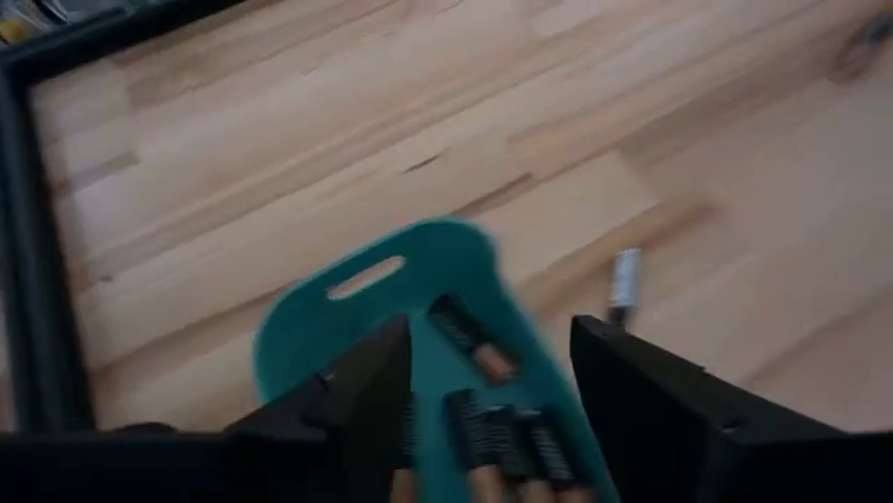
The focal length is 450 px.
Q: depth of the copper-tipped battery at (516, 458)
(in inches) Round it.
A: About 7in.
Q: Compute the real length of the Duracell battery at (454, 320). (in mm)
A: About 50mm.
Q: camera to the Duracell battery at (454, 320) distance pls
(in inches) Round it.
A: About 8in.
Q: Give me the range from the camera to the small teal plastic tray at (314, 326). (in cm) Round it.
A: About 19cm.
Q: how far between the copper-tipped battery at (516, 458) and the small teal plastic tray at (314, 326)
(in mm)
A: About 101mm.
